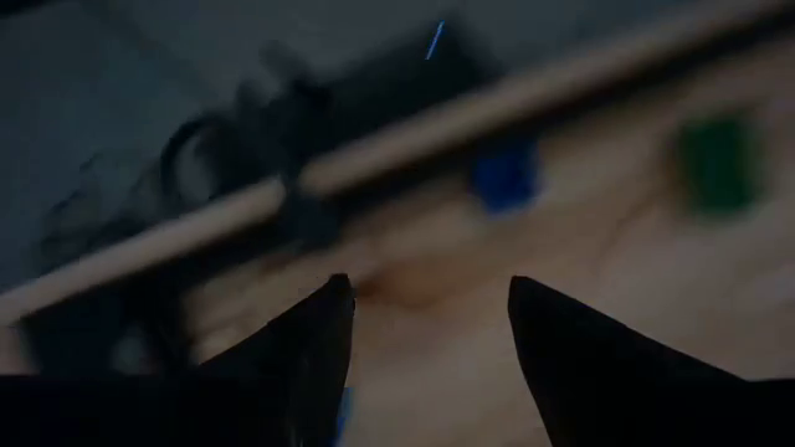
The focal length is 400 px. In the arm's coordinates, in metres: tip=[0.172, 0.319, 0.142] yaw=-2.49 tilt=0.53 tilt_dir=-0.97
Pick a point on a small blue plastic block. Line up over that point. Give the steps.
Small blue plastic block: at (506, 169)
Where the gripper would land: (410, 300)
Offset right in the image ≈ 0.055 m
Offset up in the image ≈ 0.075 m
Image right, in the arm's axes = (cos(yaw), sin(yaw)) = (cos(-2.49), sin(-2.49)) = (-0.795, -0.606)
Image up, in the arm's axes = (-sin(yaw), cos(yaw)) = (0.606, -0.795)
Move = offset right · image right + offset up · image up = 0.055 · (-0.795, -0.606) + 0.075 · (0.606, -0.795) = (0.002, -0.093) m
New position = tip + move = (0.172, 0.319) + (0.002, -0.093) = (0.174, 0.226) m
Distance to move = √(0.002² + (-0.093)²) = 0.093 m
Already lined up (within 0.02 m)? 0.093 ≥ 0.02, so no
